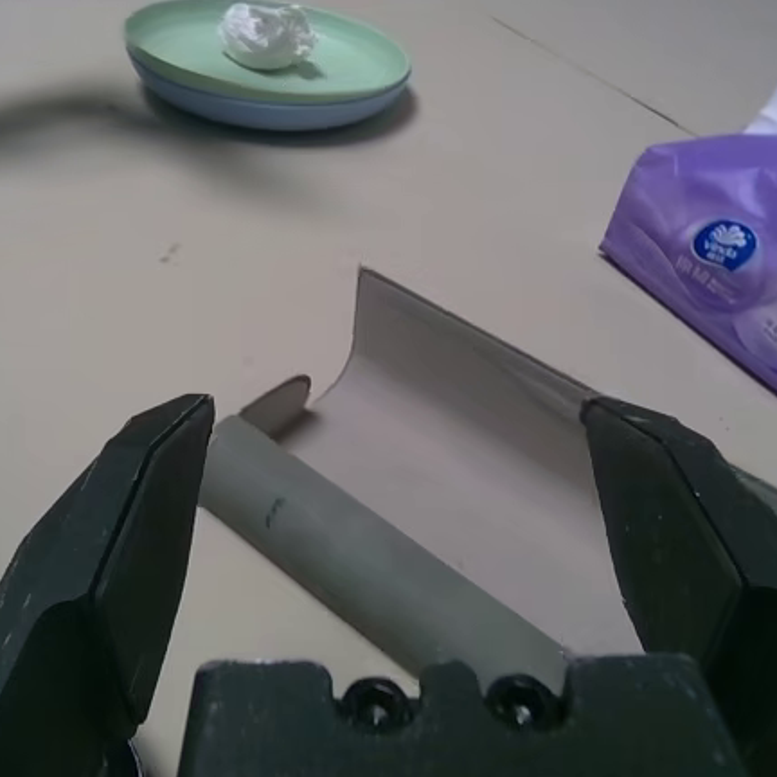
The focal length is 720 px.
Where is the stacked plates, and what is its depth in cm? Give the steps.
Location: (267, 71)
Edge pixels: (128, 50), (407, 82)
Apparent size = √((407 − 128)² + (82 − 50)²) = 281 px
True size ≈ 16.9 cm
Depth = focal length × true size / apparent size = 720 × 16.9 / 281 = 43.3 cm
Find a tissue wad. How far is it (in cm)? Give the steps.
Location: (263, 35)
Edge pixels: (222, 36), (313, 36)
Apparent size = 313 − 222 = 91 px
True size ≈ 6.0 cm
Depth = focal length × true size / apparent size = 720 × 6.0 / 91 = 47.5 cm
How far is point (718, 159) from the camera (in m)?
0.310
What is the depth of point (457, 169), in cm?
42.2
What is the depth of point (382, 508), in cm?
23.2
